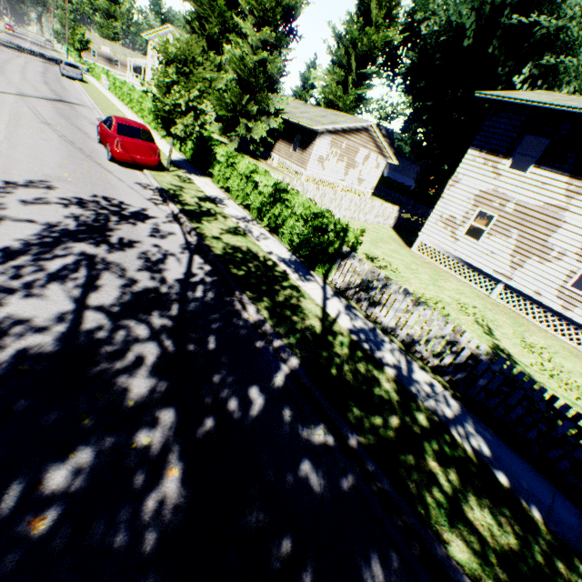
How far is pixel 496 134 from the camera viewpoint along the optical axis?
14.3 meters

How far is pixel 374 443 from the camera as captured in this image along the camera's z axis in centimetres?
450

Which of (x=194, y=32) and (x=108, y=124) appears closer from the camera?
(x=108, y=124)

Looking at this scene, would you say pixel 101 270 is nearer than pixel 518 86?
Yes

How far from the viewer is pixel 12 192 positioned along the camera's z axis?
24.2ft

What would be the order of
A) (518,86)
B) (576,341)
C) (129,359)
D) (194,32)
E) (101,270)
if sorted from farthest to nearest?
(194,32), (518,86), (576,341), (101,270), (129,359)

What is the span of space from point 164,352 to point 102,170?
987cm

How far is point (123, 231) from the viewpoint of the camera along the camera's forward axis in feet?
25.1

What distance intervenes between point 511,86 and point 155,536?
32.2m

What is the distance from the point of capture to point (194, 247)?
827 cm

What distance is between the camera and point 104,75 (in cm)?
3938

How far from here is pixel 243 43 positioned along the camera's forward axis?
2423 centimetres

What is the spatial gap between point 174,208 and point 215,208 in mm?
1864

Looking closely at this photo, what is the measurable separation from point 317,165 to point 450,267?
15242mm

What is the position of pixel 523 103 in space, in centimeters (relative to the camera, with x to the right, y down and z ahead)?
(996, -805, 1247)

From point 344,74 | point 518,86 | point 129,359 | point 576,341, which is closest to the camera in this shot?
point 129,359

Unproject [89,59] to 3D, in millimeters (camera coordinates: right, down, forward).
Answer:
(-50140, -57610, 72438)

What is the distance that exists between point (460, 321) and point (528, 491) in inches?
260

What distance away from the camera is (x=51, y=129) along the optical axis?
43.8 ft

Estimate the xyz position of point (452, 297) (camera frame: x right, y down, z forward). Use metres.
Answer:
(7.01, 0.30, 12.64)

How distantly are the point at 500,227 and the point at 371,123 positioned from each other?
17392 millimetres

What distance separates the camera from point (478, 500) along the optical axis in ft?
14.0

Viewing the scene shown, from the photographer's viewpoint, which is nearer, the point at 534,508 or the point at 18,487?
the point at 18,487
